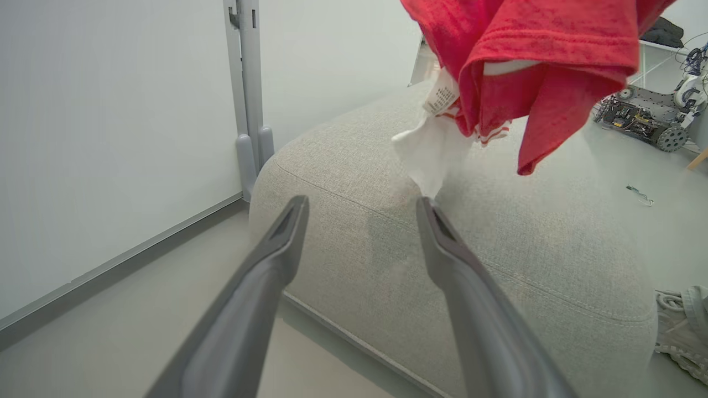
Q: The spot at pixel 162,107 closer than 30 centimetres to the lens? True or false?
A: False
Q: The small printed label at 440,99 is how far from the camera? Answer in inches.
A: 9
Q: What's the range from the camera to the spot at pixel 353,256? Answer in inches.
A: 13
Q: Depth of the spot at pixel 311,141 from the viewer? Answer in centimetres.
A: 43
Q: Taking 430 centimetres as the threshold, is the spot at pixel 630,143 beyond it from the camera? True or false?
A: False
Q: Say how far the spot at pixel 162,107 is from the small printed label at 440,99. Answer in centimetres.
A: 49
